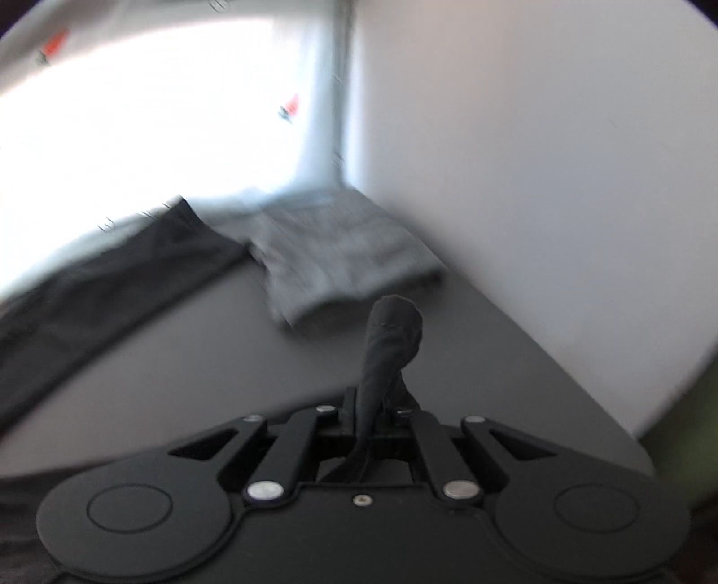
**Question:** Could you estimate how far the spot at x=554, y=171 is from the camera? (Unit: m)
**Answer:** about 0.307 m

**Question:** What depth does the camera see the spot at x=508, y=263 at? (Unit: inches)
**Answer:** about 16.3 in

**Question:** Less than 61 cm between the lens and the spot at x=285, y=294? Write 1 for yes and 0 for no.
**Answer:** 1

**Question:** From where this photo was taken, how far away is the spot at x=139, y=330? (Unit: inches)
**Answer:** about 15.0 in

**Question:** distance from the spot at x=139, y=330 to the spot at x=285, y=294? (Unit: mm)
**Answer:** about 221 mm

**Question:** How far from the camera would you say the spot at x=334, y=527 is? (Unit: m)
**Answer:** about 0.047 m

